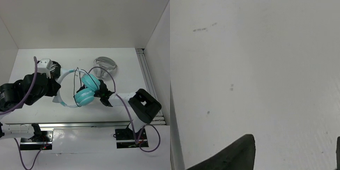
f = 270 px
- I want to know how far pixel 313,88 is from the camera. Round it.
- 28 centimetres
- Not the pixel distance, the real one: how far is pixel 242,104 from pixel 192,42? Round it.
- 15 centimetres
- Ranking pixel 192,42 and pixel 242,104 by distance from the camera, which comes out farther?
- pixel 192,42
